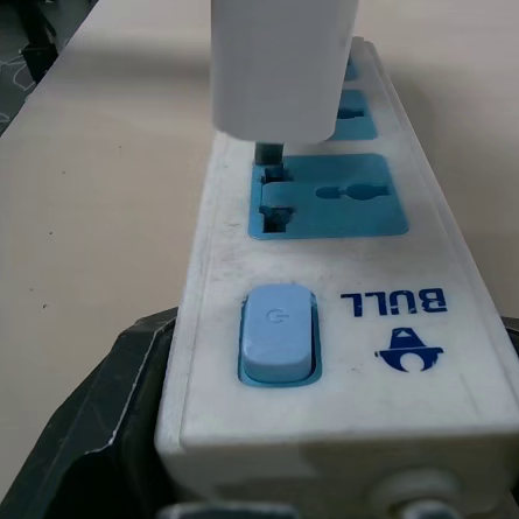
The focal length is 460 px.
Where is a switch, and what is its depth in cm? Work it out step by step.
Location: (276, 334)
Endpoints: (239, 334), (317, 334)
Apparent size = 317 - 239 = 78 px
Physical size ≈ 1.2 cm
Distance = focal length * physical size / apparent size = 460 * 1.2 / 78 = 7.1 cm
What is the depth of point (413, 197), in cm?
9.7
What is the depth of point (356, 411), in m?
0.063
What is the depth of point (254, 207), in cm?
9.6
